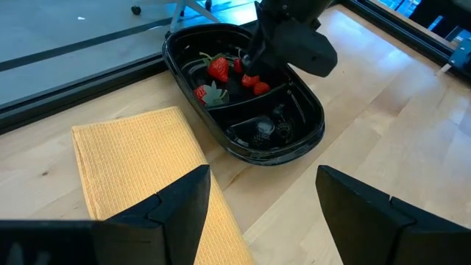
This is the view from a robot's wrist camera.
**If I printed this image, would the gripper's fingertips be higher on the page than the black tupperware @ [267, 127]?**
No.

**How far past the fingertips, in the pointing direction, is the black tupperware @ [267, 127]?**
20.0 centimeters from the fingertips.

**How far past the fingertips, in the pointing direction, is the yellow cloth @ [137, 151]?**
11.9 centimeters from the fingertips.

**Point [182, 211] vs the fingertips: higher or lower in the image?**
Point [182, 211] is lower in the image.

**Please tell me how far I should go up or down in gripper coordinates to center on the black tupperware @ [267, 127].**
Move 4.2 centimeters down.

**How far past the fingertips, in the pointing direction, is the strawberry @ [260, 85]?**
26.0 centimeters from the fingertips.

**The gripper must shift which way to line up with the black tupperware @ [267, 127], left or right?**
Right, I think.

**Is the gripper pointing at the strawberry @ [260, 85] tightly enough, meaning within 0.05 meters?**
yes

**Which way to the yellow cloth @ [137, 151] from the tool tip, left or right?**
Pretty sure it's left.

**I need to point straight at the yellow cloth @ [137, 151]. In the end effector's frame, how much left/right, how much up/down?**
Go 11.0 centimeters left and 4.0 centimeters down.

